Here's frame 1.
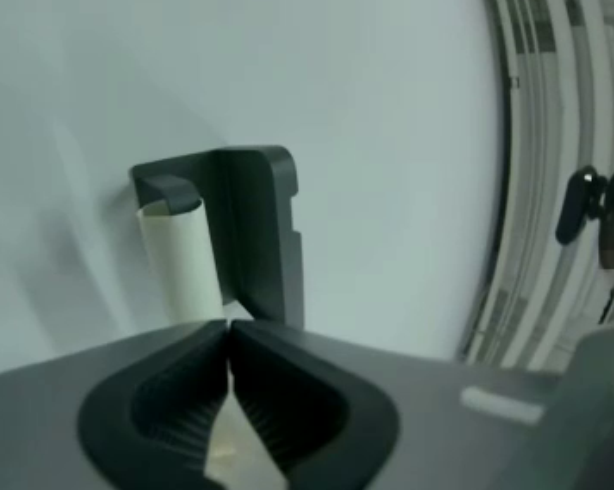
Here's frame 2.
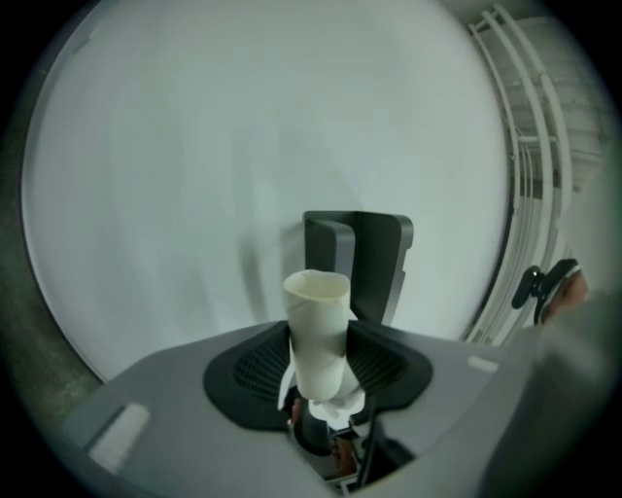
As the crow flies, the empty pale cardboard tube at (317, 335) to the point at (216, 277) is seventeen centimetres.
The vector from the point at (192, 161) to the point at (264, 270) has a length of seventeen centimetres.
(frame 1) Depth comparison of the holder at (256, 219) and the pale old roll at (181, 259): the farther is the holder.
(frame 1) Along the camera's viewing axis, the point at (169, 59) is fifteen centimetres out.
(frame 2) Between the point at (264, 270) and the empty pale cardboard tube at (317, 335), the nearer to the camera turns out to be the empty pale cardboard tube at (317, 335).
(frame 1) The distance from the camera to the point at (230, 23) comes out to seventeen centimetres.
